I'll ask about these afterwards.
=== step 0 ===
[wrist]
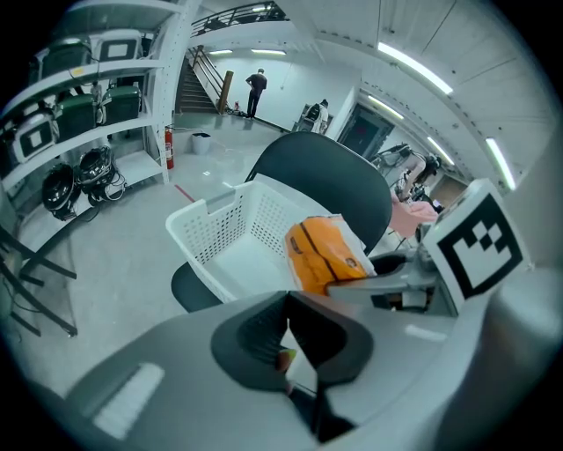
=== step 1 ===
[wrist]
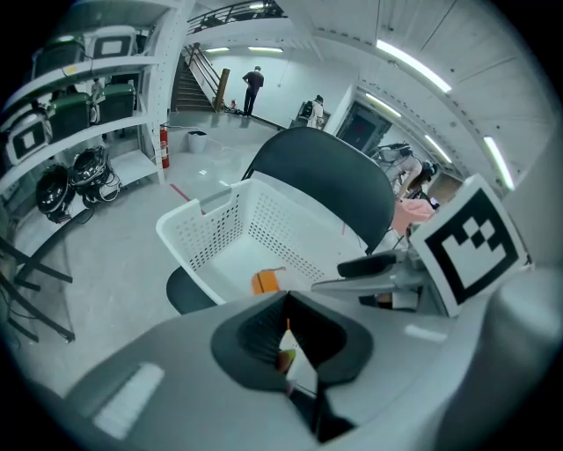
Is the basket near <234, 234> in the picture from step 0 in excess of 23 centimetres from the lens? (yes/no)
Yes
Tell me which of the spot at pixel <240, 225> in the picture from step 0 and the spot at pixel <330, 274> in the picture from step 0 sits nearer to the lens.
It looks like the spot at pixel <330, 274> in the picture from step 0 is nearer.
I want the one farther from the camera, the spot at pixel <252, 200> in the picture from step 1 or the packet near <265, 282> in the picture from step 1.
The spot at pixel <252, 200> in the picture from step 1 is more distant.
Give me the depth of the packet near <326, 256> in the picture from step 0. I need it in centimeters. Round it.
Close to 15 centimetres.
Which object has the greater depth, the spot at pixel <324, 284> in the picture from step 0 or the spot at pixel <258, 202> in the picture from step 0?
The spot at pixel <258, 202> in the picture from step 0 is farther.
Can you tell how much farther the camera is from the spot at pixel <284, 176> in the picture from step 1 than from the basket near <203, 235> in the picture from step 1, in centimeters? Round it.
Around 11 centimetres deeper.
